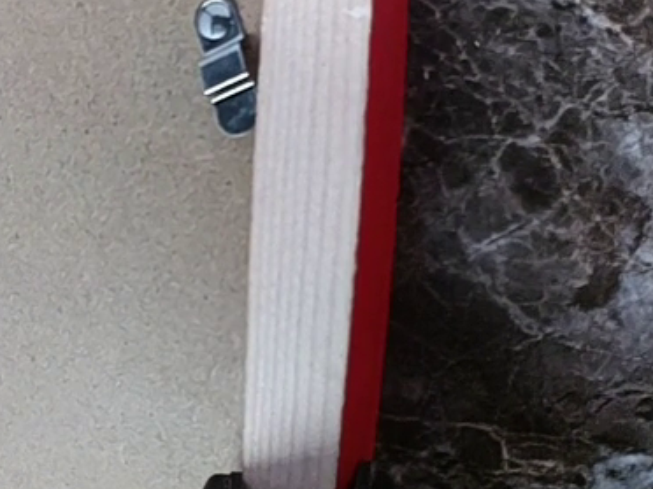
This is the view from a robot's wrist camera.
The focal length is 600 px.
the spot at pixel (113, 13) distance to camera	10 cm
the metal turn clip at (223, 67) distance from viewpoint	9 cm
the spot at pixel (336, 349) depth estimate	8 cm
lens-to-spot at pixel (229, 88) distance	9 cm
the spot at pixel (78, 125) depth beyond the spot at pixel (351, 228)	3 cm
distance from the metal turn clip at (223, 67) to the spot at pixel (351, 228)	4 cm
